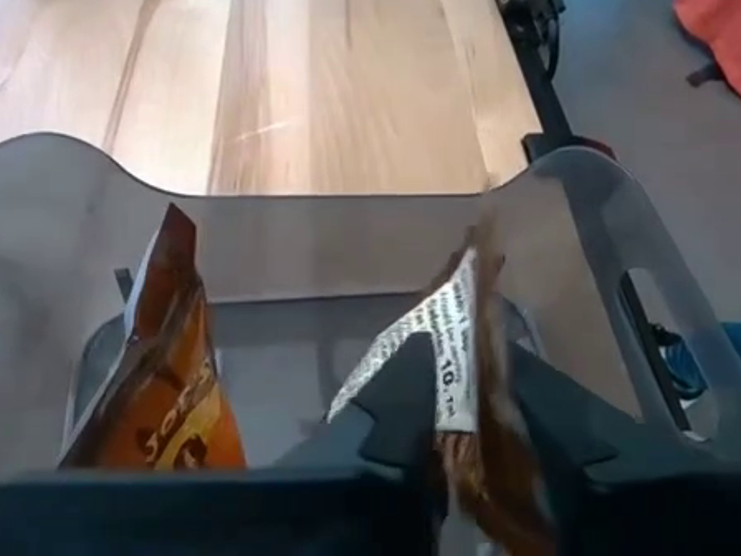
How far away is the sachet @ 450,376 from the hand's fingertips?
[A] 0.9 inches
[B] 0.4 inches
A
